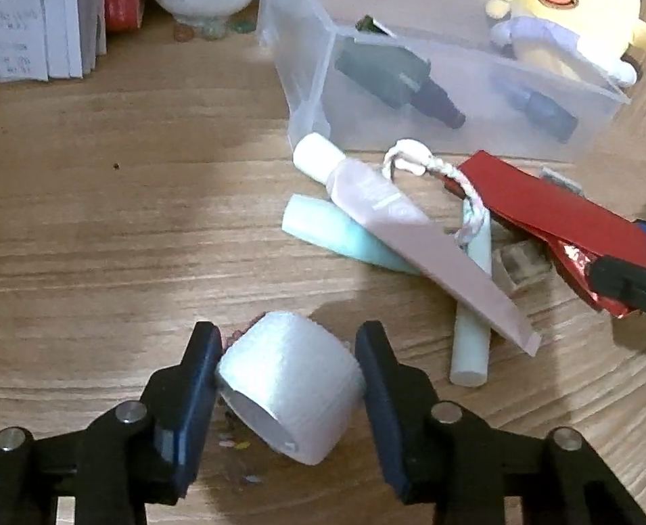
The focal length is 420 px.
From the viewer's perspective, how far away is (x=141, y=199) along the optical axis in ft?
0.59

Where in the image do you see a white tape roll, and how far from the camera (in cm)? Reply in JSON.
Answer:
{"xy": [291, 394], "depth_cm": 9.3}

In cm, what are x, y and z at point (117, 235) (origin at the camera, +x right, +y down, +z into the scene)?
(-9.0, -1.1, 16.6)

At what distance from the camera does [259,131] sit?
8.92 inches

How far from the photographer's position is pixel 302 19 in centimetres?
18.9

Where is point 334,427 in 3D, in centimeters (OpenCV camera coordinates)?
(0.3, 4.1, 9.8)

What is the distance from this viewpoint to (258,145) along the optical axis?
220mm

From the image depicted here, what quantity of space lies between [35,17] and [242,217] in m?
0.19

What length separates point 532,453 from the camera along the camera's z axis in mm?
72

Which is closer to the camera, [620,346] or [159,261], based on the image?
[159,261]

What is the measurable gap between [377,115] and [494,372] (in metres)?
0.14

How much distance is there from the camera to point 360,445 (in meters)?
0.14

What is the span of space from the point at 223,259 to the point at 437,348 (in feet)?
0.32

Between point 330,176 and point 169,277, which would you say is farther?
point 330,176

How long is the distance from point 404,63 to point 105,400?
193 millimetres

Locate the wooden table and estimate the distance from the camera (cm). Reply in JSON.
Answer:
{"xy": [20, 232], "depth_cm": 15.4}

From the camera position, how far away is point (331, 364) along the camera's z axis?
9.9cm

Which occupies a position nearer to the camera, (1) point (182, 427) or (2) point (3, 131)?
(1) point (182, 427)

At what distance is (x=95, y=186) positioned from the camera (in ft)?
0.59
